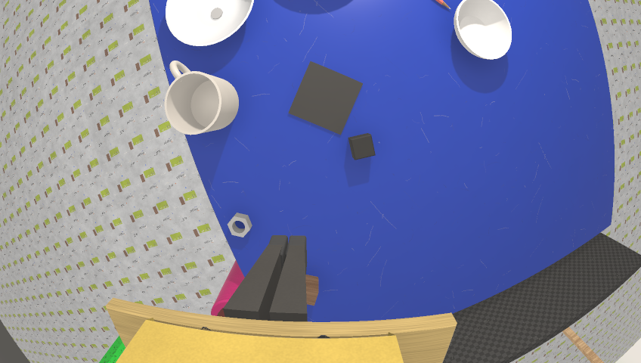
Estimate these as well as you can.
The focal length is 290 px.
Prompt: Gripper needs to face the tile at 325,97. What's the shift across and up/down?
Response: Right 0.020 m / up 0.080 m

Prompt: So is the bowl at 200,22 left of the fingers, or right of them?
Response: Left

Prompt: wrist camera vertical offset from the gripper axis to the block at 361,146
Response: Up 0.014 m

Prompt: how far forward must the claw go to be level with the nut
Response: ~0.273 m

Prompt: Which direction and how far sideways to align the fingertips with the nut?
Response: Left 0.118 m

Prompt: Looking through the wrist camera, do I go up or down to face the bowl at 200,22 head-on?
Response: Up

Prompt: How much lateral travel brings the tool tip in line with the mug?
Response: Left 0.169 m

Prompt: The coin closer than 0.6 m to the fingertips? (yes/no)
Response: Yes

